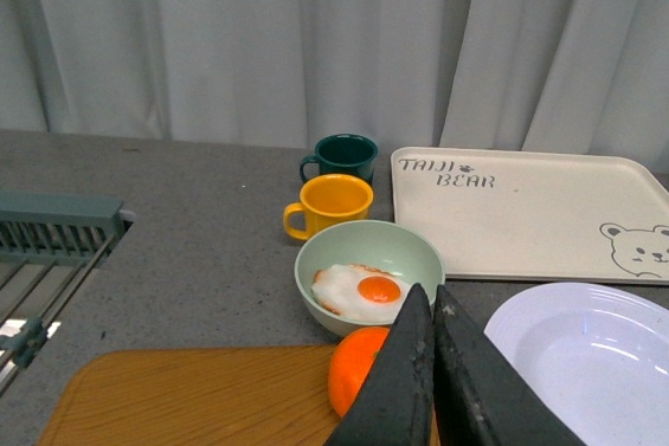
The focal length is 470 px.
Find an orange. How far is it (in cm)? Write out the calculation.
Location: (353, 356)
Opposite edges: (330, 401), (370, 327)
Size in pixels = √((370 − 330)² + (401 − 327)²) = 84 px
Physical size ≈ 5.7 cm
Distance from the camera = focal length × physical size ÷ size in pixels = 470 × 5.7 ÷ 84 = 31.9 cm
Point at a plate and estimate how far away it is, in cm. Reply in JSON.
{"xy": [637, 382], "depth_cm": 40.1}
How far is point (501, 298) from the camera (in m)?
0.485
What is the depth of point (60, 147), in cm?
68.9
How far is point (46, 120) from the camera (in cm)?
71.6
